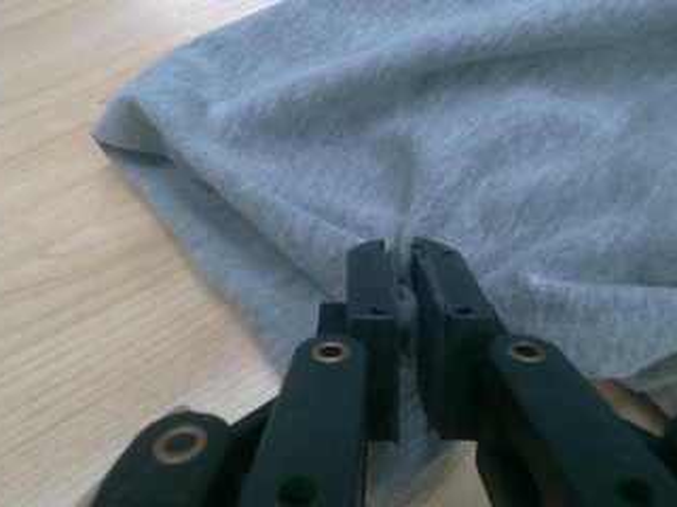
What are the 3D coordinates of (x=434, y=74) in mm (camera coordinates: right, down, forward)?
(30, -56, 142)

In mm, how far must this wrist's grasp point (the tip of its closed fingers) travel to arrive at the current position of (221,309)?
44

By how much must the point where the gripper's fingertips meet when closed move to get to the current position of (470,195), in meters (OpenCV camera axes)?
(0.020, -0.022, 0.002)

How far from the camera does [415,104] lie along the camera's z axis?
14.0cm

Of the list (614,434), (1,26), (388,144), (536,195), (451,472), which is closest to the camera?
(614,434)

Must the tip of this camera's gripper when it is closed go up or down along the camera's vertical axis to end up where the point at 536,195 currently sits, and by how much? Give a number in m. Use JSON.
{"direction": "up", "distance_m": 0.022}

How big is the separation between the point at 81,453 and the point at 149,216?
0.065m

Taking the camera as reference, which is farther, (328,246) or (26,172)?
(26,172)

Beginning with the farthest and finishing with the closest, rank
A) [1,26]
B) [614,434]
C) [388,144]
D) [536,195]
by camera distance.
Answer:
[1,26] > [388,144] > [536,195] > [614,434]

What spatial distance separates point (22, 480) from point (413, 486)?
85 millimetres

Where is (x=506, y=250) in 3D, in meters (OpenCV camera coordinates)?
(0.039, -0.001, 0.104)

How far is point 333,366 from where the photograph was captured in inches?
2.65

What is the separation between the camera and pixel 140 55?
176 mm

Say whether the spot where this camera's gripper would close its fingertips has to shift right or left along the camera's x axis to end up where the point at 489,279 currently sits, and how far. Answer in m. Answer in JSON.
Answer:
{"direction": "right", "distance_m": 0.020}

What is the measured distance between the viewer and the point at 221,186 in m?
0.116

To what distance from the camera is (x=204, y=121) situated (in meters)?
0.132

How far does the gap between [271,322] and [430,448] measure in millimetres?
41

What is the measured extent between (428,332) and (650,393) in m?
0.050

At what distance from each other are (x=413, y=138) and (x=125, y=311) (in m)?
0.091

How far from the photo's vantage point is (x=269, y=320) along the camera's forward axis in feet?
0.329

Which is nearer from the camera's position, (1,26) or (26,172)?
(26,172)

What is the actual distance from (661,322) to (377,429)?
6.0cm

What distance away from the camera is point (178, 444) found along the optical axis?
59 millimetres

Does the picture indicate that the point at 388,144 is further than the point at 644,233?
Yes

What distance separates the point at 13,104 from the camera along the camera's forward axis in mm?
163

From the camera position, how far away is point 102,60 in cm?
17.5

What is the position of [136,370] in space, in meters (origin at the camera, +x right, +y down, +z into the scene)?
(-0.049, 0.029, 0.114)
